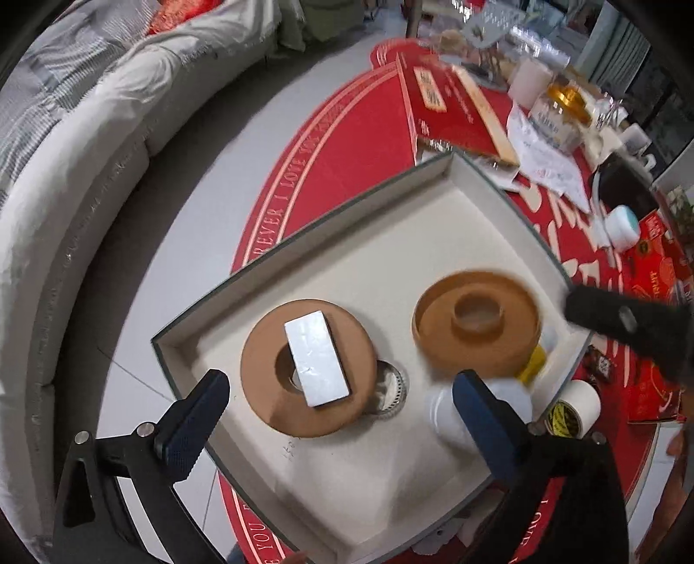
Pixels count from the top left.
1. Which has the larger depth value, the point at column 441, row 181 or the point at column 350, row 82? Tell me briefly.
Probably the point at column 350, row 82.
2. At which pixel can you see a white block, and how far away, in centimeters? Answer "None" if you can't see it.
column 317, row 358, 13.8 centimetres
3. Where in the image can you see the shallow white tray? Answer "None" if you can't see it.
column 391, row 243
